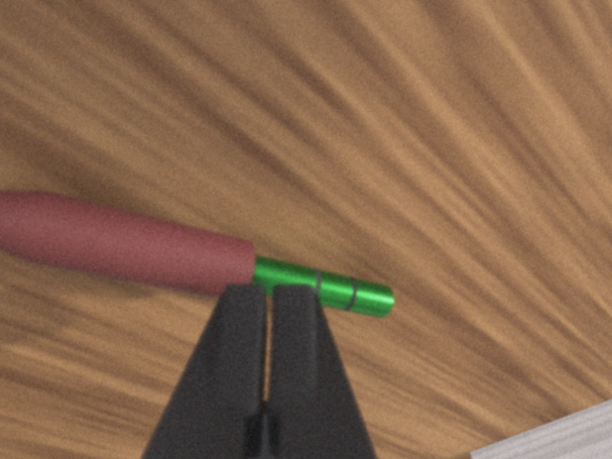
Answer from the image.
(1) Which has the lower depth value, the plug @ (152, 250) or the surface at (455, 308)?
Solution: The plug @ (152, 250)
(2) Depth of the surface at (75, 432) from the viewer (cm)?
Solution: ~11.6 centimeters
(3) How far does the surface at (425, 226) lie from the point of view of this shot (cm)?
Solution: ~10.1 centimeters
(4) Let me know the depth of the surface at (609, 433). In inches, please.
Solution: ~6.2 inches
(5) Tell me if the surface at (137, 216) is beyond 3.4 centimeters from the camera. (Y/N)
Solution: Y
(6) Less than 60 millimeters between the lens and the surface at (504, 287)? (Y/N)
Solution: N
